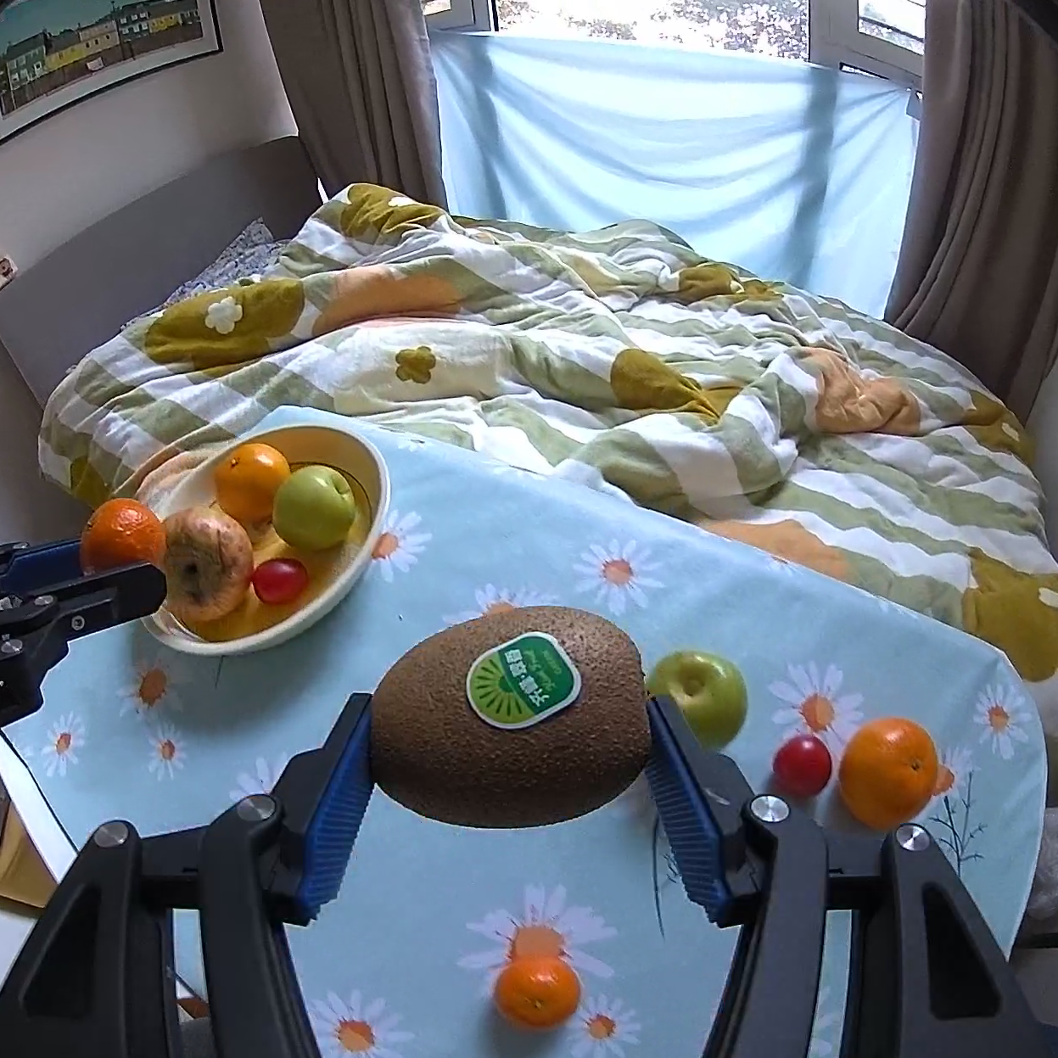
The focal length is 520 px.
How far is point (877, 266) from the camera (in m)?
0.926
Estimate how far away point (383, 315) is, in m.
0.828
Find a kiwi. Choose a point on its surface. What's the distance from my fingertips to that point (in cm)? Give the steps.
Where the fingertips would meet: pixel (512, 719), depth ≈ 12.9 cm
Kiwi: pixel (506, 716), depth ≈ 9.5 cm
Ahead = object depth - fingertip depth = 9.5 - 12.9 = -3.4 cm
Right of the fingertips ≈ -0.1 cm
Down from the fingertips ≈ -1.0 cm
Total distance = sqrt(ahead^2 + right^2 + down^2) = sqrt((-3.4)^2 + (-0.1)^2 + (-1.0)^2) = 3.5 cm
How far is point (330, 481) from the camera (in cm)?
30.7
